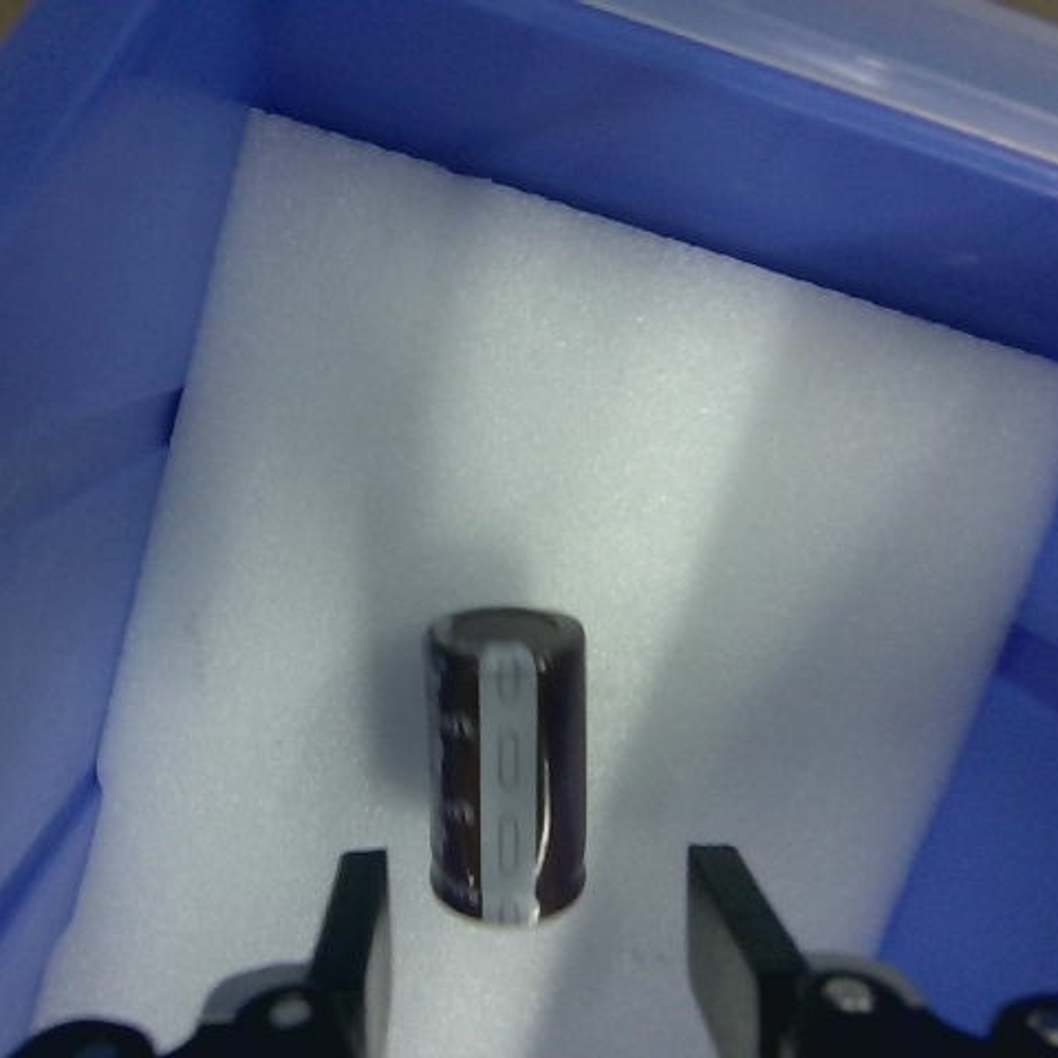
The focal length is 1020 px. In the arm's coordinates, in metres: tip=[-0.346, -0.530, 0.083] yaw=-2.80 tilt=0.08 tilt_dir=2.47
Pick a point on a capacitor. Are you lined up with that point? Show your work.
Capacitor: at (503, 666)
Spot straight below the gripper: (518, 810)
Error right in the picture ~ -0.003 m
Error up in the picture ~ 0.029 m
Picture right, in the arm's axes = (cos(yaw), sin(yaw)) = (cos(-2.80), sin(-2.80)) = (-0.942, -0.335)
Picture up, in the arm's axes = (-sin(yaw), cos(yaw)) = (0.335, -0.942)
Move = error right * picture right + error up * picture up = -0.003 * (-0.942, -0.335) + 0.029 * (0.335, -0.942) = (0.013, -0.026) m
New position = tip + move = (-0.346, -0.530) + (0.013, -0.026) = (-0.333, -0.556) m
Length of the move = sqrt(0.013**2 + (-0.026)**2) = 0.029 m
Lined up (within 0.02 m)? 0.029 >= 0.02, so no
